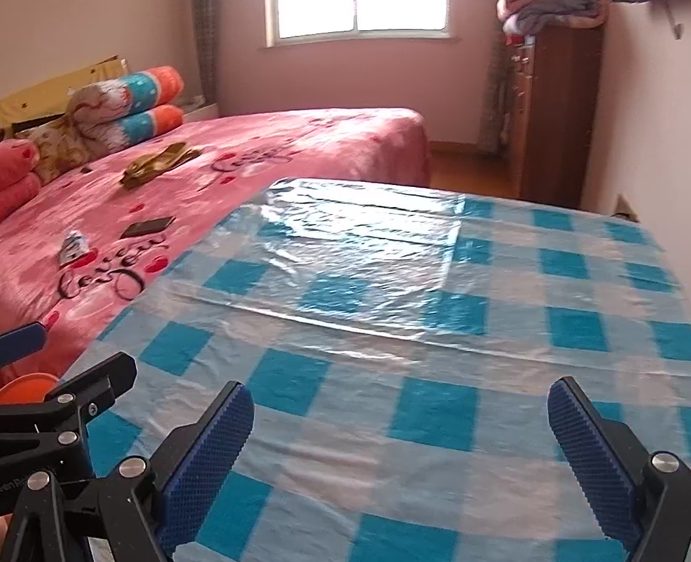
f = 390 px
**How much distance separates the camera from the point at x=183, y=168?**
~1180 millimeters

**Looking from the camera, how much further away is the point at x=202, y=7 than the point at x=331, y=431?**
~2192 millimeters

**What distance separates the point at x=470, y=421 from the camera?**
~238 millimeters

